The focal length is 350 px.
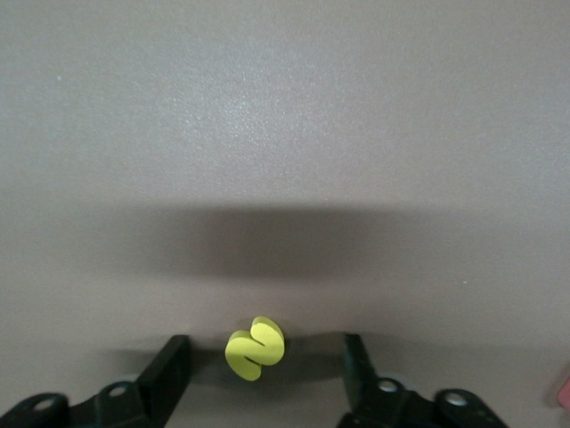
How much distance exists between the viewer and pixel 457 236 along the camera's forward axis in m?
0.148

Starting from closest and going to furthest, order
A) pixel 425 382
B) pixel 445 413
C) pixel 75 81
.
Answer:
1. pixel 445 413
2. pixel 75 81
3. pixel 425 382

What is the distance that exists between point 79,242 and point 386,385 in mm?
129

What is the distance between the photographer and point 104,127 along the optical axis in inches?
5.38

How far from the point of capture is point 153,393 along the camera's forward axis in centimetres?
11.7

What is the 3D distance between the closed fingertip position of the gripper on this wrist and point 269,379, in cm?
1.5

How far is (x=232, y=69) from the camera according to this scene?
0.446 feet

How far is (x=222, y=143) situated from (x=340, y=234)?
61mm

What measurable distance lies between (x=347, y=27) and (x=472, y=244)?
104 mm

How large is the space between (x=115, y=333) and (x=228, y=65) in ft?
0.398

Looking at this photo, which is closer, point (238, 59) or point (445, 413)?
point (445, 413)

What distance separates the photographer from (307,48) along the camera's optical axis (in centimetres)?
13.6

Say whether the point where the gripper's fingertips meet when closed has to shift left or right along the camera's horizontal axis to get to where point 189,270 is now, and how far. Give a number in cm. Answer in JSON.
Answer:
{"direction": "left", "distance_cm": 3.1}

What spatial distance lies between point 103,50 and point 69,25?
0.050 feet

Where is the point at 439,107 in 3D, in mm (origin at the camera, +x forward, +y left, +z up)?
(141, -62, 45)

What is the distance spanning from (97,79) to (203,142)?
0.156ft

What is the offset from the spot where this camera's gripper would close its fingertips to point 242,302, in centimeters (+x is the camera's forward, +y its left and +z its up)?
(-1.7, 0.9, 2.6)

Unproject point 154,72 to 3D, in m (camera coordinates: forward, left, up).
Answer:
(0.135, 0.052, 0.057)

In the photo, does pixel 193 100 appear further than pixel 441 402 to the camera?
Yes

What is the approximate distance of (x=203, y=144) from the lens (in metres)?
0.139

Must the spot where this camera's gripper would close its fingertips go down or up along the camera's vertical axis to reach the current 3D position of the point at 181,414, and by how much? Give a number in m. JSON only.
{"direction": "down", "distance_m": 0.025}

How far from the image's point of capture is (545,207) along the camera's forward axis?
0.148 meters

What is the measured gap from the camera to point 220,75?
0.136 meters

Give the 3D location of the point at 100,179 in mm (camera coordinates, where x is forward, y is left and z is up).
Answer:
(139, 76, 16)

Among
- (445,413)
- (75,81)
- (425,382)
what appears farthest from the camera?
(425,382)

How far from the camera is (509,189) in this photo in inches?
5.76
